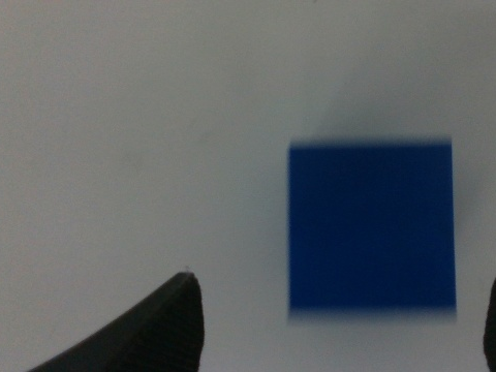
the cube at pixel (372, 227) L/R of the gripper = right
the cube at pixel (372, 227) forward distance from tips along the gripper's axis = 2.4 cm
